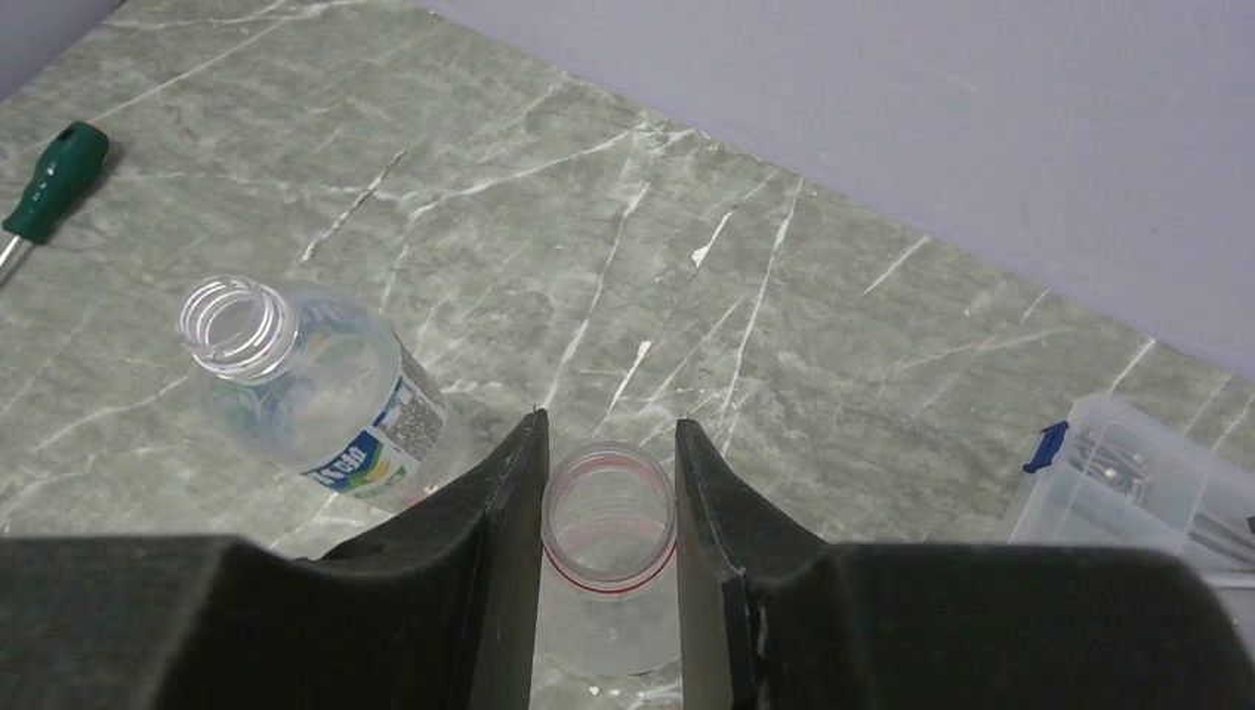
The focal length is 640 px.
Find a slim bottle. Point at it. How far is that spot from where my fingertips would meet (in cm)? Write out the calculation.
Where the fingertips would meet: at (614, 432), depth: about 14.9 cm
Slim bottle: at (320, 395), depth: about 21.9 cm
Ahead = object depth - fingertip depth = 21.9 - 14.9 = 7.0 cm
Right of the fingertips: about -10.3 cm
Down from the fingertips: about -0.4 cm
Straight-line distance = sqrt(ahead^2 + right^2 + down^2) = sqrt(7.0^2 + (-10.3)^2 + (-0.4)^2) = 12.5 cm
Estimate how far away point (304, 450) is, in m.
0.227
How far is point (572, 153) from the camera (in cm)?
45.0
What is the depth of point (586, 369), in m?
0.391
